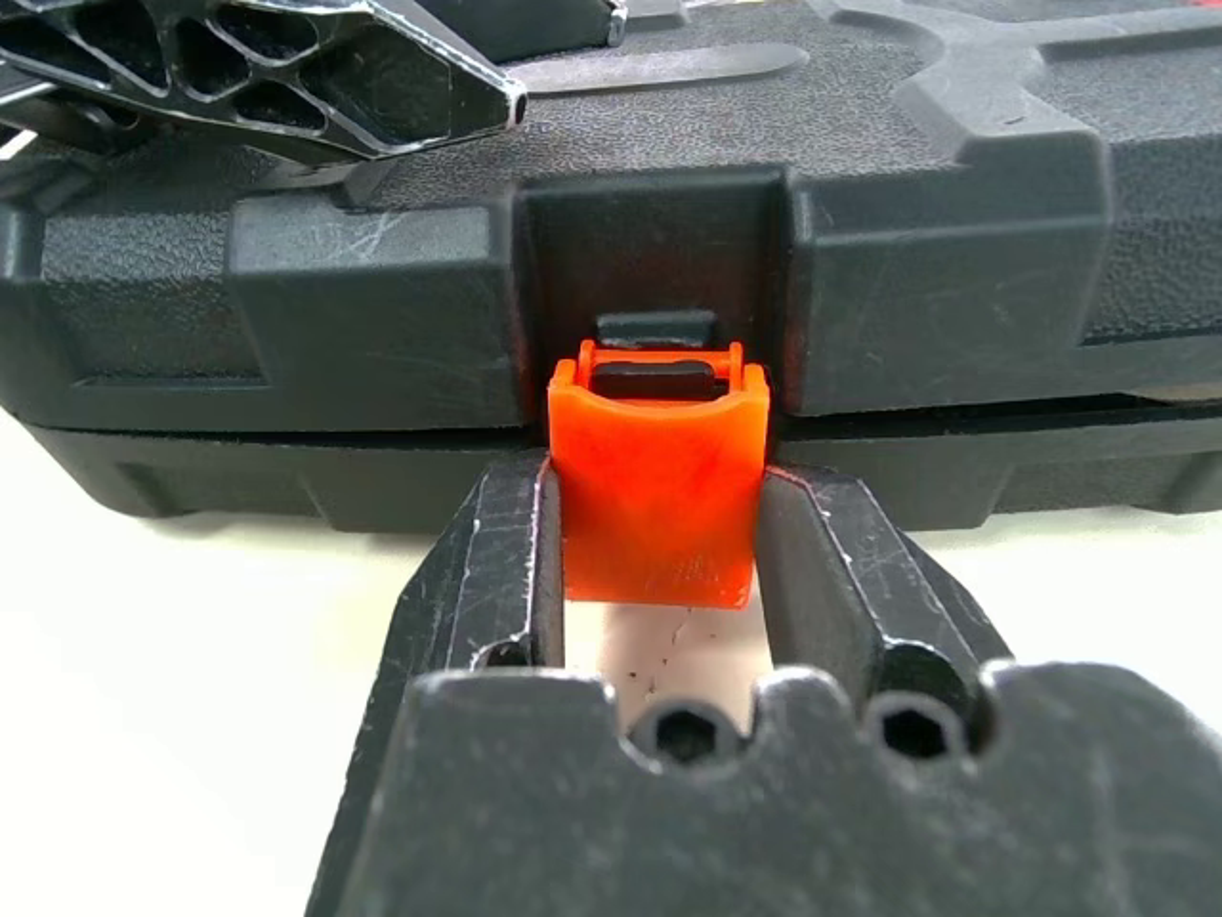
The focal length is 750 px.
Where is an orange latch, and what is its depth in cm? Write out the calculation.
Location: (659, 430)
Edge pixels: (558, 471), (760, 476)
Size in the image = sqrt((760 - 558)^2 + (476 - 471)^2) = 202 px
Real size: about 2.6 cm
Distance = focal length * real size / size in the image = 750 * 2.6 / 202 = 9.7 cm
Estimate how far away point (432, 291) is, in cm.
9.1
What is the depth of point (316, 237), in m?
0.093
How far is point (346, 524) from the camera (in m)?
0.132
